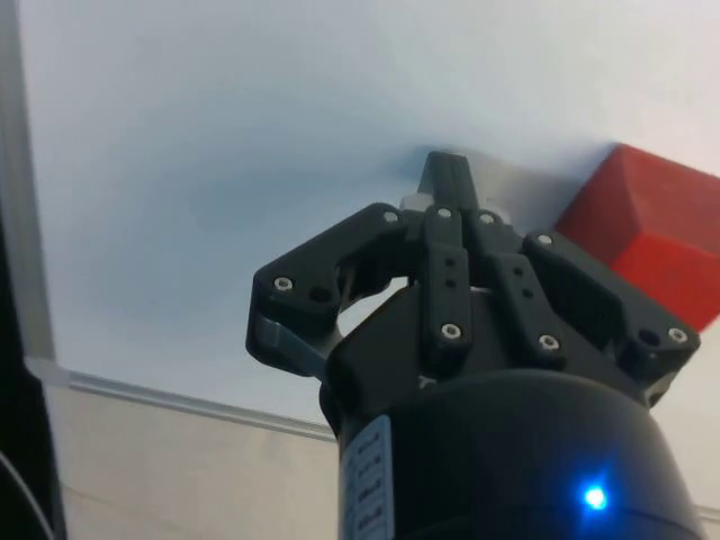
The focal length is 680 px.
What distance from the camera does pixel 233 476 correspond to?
1.618 feet

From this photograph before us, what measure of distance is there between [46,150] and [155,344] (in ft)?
0.432

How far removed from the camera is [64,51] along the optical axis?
25.6 centimetres

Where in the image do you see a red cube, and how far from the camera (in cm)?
(647, 236), 21.3 cm

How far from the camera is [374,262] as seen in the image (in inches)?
7.12

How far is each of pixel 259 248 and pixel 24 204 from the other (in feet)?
0.353

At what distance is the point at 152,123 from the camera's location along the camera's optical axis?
276mm

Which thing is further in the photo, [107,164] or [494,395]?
[107,164]

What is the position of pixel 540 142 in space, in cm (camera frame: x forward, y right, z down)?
(26.8, 7.0, -5.5)

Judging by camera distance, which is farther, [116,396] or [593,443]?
[116,396]

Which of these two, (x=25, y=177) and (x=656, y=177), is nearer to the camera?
(x=656, y=177)

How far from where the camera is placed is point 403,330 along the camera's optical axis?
14.5 cm

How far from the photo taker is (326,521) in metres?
0.534

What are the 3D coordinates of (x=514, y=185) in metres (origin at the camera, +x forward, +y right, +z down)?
(0.284, 0.063, -0.040)

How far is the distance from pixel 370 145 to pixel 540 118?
0.066 m

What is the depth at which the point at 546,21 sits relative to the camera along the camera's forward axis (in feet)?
0.767

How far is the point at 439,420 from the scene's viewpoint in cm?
11.2
